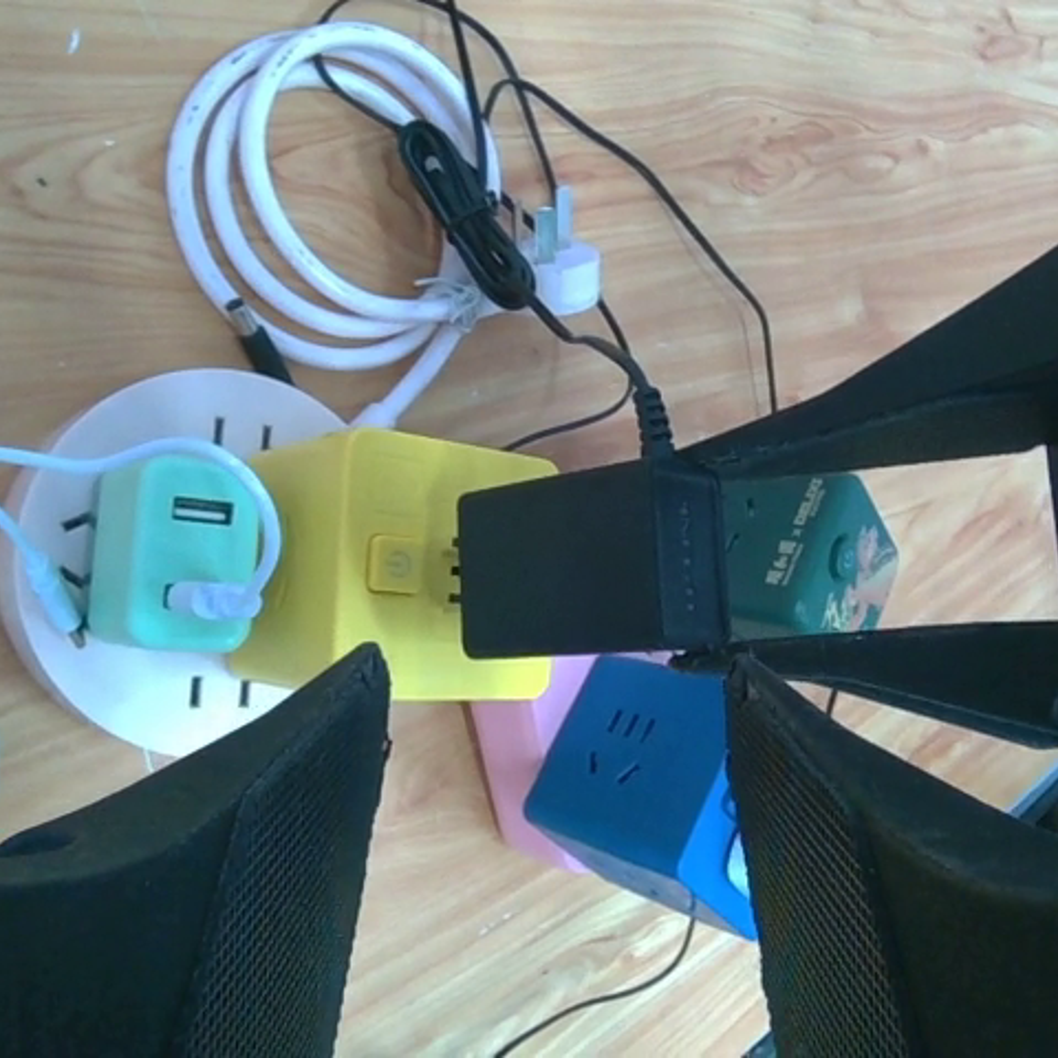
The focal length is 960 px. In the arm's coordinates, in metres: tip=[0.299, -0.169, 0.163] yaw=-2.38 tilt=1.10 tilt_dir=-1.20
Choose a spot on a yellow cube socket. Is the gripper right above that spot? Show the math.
Yellow cube socket: pixel (364, 486)
Going straight down, the gripper lands at: (226, 635)
Error right in the image ≈ -0.001 m
Error up in the image ≈ 0.033 m
Image right, in the arm's axes = (cos(yaw), sin(yaw)) = (cos(-2.38), sin(-2.38)) = (-0.724, -0.690)
Image up, in the arm's axes = (-sin(yaw), cos(yaw)) = (0.690, -0.724)
Move = error right × image right + error up × image up = -0.001 × (-0.724, -0.690) + 0.033 × (0.690, -0.724) = (0.023, -0.023) m
Target = tip + move = (0.299, -0.169) + (0.023, -0.023) = (0.322, -0.192) m
Distance to move = √(0.023² + (-0.023)²) = 0.033 m
Lined up (within 0.02 m)? 0.033 ≥ 0.02, so no
